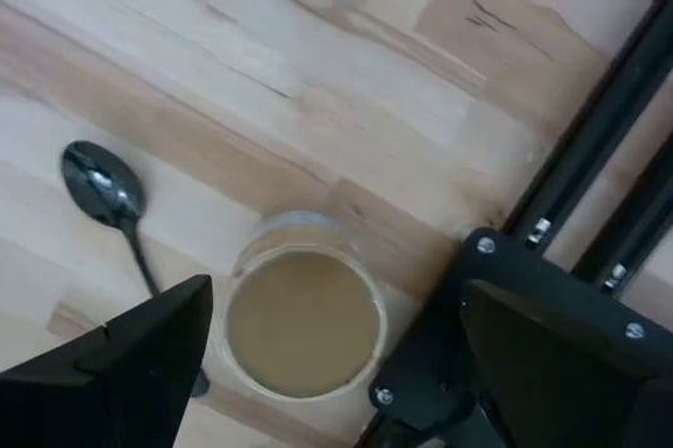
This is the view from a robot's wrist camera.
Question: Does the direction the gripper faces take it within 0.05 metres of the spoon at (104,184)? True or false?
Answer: False.

